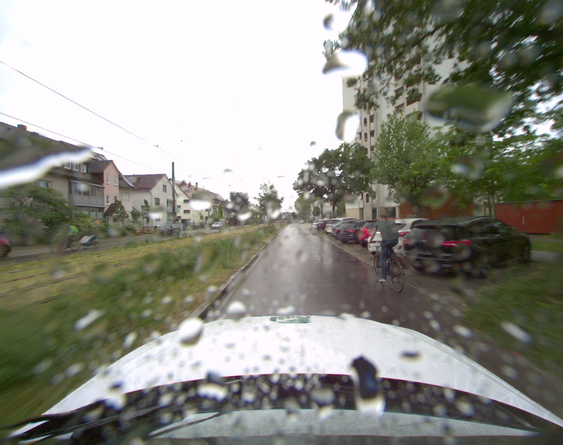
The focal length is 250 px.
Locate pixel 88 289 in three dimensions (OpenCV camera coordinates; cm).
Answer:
(-434, 148, 579)

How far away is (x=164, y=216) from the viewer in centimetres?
4971

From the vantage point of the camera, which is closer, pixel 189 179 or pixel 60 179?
pixel 60 179

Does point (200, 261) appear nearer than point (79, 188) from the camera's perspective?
Yes

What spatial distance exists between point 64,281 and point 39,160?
2698 cm

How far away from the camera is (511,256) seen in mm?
6984

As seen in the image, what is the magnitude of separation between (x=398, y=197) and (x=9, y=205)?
32.6 meters

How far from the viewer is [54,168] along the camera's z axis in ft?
88.0

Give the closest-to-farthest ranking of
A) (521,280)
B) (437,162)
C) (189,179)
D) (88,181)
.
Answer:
(521,280) < (437,162) < (88,181) < (189,179)

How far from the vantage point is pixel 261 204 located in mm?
29413

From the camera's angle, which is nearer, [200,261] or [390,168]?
[200,261]

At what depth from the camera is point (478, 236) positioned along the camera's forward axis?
6.09 meters

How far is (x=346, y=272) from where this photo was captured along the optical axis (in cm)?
751

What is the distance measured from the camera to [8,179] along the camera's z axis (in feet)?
73.5

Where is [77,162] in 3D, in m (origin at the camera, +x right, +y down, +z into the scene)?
(-23.83, -6.90, 30.00)

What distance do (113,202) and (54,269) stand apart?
1131 inches

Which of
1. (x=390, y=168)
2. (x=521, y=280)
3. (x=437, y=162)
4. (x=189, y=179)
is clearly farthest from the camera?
(x=189, y=179)

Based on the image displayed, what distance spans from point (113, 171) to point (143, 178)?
15261 mm

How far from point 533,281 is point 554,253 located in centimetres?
53

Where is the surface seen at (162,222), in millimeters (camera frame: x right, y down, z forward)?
(-22809, -1, 48874)

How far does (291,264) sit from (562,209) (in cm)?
1892

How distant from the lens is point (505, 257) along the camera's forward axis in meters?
6.71

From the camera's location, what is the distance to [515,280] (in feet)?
13.8
